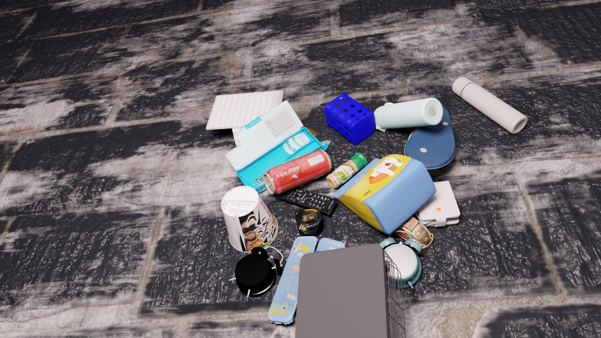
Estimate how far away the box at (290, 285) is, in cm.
91.5
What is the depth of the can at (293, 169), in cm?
107.7
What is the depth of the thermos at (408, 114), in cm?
110.1
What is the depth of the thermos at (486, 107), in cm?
114.8
